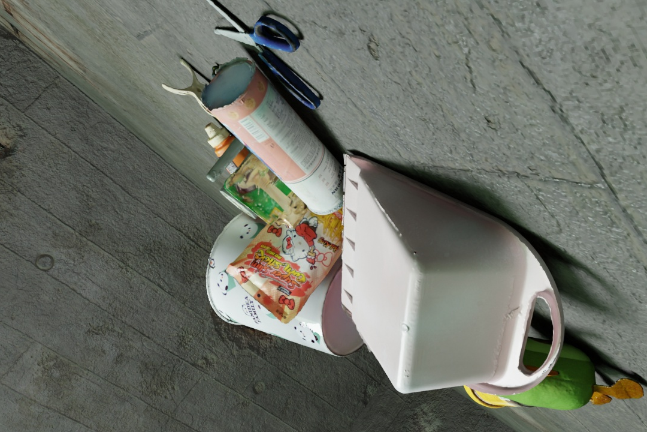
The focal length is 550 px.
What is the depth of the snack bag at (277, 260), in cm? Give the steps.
Opposite edges: (337, 212), (258, 302)
Physical span parallel to the image plane ≈ 18.1 cm
Span in the image = √((337 − 258)² + (302 − 212)²) = 120 px
Distance = focal length × physical span ÷ span in the image = 550 × 18.1 ÷ 120 = 83.0 cm
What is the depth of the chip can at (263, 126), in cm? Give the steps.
Opposite edges: (213, 76), (342, 205)
Physical span parallel to the image plane ≈ 21.0 cm
Span in the image = √((342 − 213)² + (205 − 76)²) = 182 px
Distance = focal length × physical span ÷ span in the image = 550 × 21.0 ÷ 182 = 63.5 cm
